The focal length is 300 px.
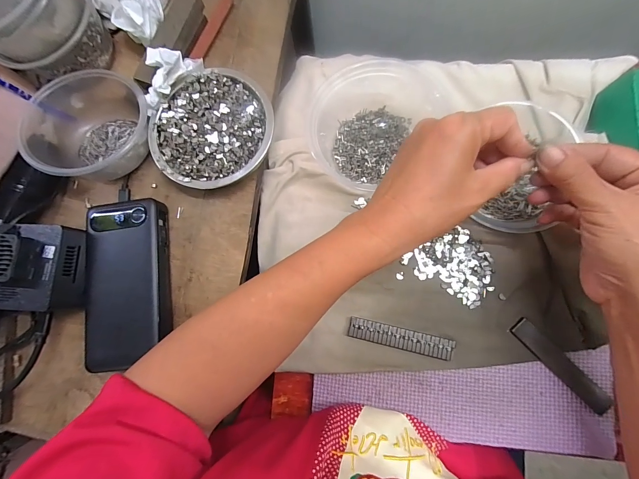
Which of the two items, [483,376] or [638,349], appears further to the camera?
[483,376]

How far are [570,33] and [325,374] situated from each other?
0.628 m

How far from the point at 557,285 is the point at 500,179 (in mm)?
158

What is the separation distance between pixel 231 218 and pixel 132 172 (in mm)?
119

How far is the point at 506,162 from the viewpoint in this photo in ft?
0.659

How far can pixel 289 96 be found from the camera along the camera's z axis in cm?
35.6

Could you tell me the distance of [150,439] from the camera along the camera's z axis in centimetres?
16.7

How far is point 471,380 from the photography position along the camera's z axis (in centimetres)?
28.2

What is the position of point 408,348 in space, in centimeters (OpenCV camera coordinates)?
(8.4, 10.3, 28.1)

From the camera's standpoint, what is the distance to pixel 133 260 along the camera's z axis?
0.928 feet

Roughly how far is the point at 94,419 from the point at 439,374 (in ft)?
0.885

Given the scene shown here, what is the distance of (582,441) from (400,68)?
0.412 meters

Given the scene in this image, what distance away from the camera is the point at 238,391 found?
21.2cm

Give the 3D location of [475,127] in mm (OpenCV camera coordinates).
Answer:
(90, -65, 173)

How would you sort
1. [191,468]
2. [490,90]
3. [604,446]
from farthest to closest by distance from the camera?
[490,90]
[604,446]
[191,468]

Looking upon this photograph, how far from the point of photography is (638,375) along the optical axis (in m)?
0.192

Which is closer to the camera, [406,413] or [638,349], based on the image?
[638,349]

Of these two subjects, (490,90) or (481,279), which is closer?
(481,279)

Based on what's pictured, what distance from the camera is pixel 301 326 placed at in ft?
0.662

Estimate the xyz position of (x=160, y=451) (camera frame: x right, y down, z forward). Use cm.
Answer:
(-8.8, 11.8, 16.6)

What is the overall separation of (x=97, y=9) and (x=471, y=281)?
0.484 meters

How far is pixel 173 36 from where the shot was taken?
30.8 centimetres

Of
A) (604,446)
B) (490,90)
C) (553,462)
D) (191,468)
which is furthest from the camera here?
(553,462)
